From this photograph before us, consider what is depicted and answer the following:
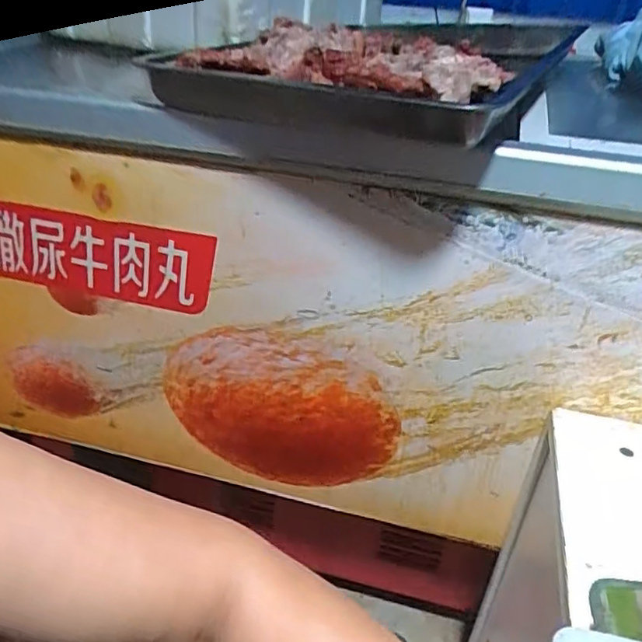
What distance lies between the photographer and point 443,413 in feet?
2.60

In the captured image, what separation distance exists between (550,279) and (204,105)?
0.43 m

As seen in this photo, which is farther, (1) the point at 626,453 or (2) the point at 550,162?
(1) the point at 626,453

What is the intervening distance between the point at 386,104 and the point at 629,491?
0.47m

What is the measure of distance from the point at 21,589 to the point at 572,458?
583 millimetres

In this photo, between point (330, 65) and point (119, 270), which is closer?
point (330, 65)

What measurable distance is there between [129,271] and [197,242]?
122 mm

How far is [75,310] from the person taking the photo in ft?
2.91

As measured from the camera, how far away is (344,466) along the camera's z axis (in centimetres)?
88.6

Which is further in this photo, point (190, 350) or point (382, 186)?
point (190, 350)

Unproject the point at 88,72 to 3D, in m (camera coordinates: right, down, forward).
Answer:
(-0.403, -0.430, 1.027)

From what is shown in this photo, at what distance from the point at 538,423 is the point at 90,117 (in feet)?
2.23

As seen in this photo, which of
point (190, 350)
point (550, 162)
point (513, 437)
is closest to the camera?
point (550, 162)

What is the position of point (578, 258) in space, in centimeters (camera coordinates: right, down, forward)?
(28.3, -6.9, 65.2)

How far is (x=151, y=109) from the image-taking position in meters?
0.69

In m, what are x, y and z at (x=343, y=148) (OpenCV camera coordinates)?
(0.024, -0.179, 0.617)

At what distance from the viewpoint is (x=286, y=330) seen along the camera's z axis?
0.79m

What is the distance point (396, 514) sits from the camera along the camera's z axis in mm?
908

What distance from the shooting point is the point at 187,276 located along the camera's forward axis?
0.79m

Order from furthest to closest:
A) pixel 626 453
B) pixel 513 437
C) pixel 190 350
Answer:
pixel 190 350 → pixel 513 437 → pixel 626 453

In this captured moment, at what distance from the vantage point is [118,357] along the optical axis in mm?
906

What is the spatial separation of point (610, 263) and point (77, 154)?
0.65 m

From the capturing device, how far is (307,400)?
842mm
